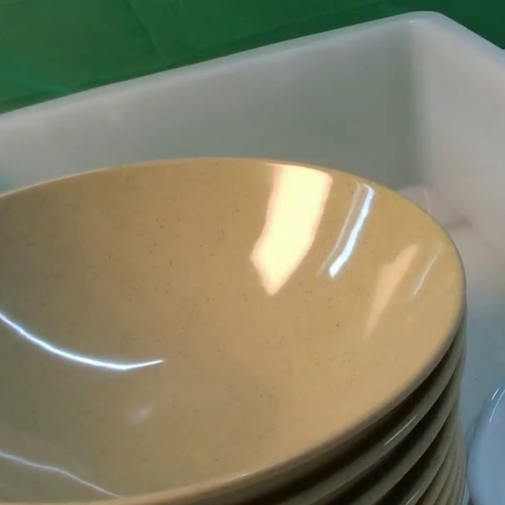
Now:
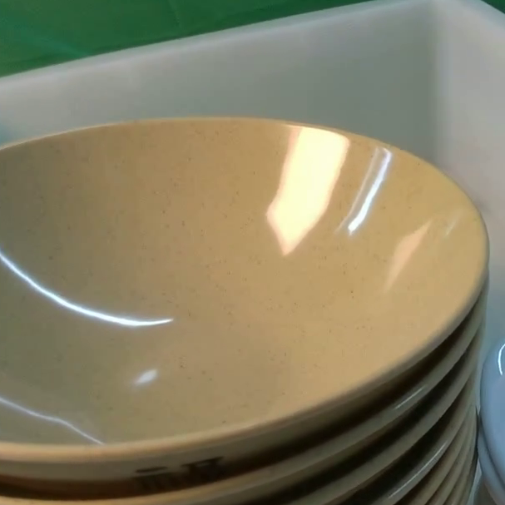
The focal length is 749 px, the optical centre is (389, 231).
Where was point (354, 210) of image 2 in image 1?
[339, 246]
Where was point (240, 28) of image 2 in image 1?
[220, 59]
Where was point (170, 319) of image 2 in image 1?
[161, 360]
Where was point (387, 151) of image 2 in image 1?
[368, 187]
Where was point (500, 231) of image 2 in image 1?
[485, 248]
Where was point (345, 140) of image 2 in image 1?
[327, 176]
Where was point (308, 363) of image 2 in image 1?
[298, 398]
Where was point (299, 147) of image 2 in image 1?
[283, 185]
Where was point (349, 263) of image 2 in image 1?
[334, 296]
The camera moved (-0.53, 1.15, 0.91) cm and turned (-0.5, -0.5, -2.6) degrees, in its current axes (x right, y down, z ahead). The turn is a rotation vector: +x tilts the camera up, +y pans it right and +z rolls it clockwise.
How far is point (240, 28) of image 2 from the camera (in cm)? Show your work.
Match in image 1: (220, 59)
Lens distortion: small
With the camera's turn undone = (220, 59) rotated by (0.5, 0.5, 2.6) degrees = (235, 45)
Disparity in y = 45 - 28 = 17 px
Pixels from centre = 45 - 231 = -186 px
Depth = (focal length · move down - pixels from centre · move ahead) / disparity = (749 · 1.15 - (-186) · 0.91) / 17 = (861.35 - (-169.26)) / 17 = 1030.61 / 17 = 60.6 cm
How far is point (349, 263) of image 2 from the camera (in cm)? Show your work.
Match in image 1: (334, 296)
Lens distortion: small
With the camera's turn undone = (334, 296) rotated by (0.5, 0.5, 2.6) degrees = (338, 287)
Disparity in y = 287 - 263 = 24 px
Pixels from centre = 287 - 231 = 56 px
Depth = (focal length · move down - pixels from centre · move ahead) / disparity = (749 · 1.15 - 56 · 0.91) / 24 = (861.35 - 50.96) / 24 = 810.39 / 24 = 33.8 cm
